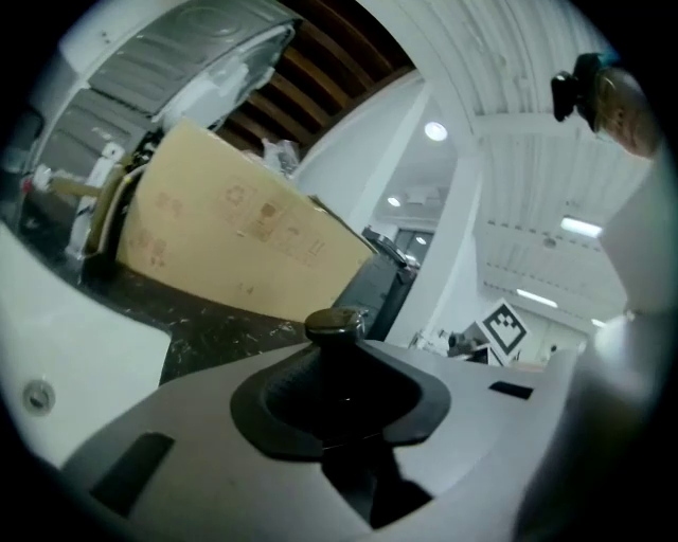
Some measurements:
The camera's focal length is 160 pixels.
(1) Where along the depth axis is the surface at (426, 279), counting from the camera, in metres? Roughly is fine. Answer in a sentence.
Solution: The surface at (426, 279) lies at roughly 1.12 metres from the camera.
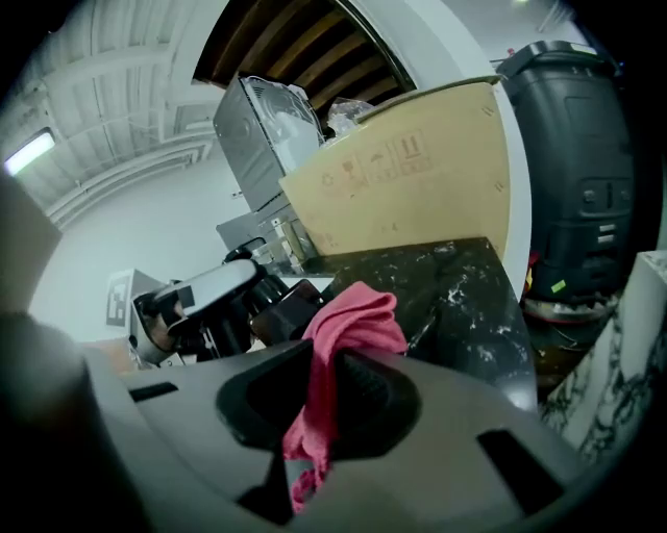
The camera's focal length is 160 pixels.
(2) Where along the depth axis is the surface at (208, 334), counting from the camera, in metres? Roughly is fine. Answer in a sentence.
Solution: The surface at (208, 334) lies at roughly 0.15 metres from the camera.
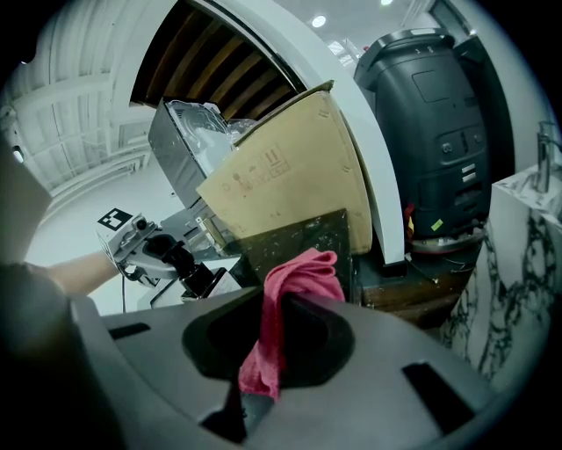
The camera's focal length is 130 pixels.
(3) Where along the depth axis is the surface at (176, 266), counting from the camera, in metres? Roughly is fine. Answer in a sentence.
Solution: The surface at (176, 266) lies at roughly 0.15 metres from the camera.
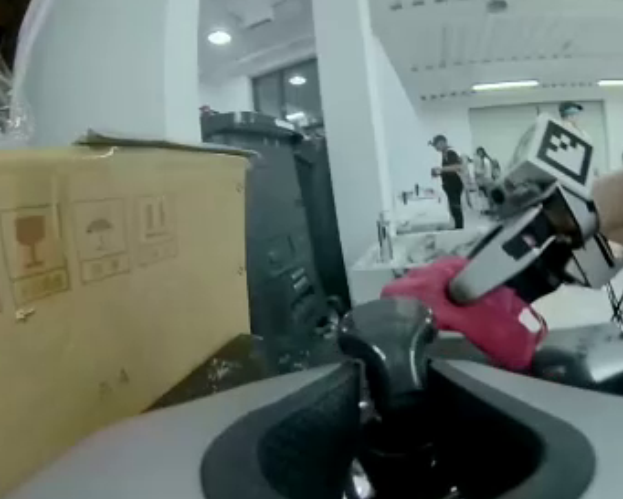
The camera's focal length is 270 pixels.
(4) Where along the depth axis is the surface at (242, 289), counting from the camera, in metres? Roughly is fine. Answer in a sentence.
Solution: The surface at (242, 289) lies at roughly 0.44 metres from the camera.
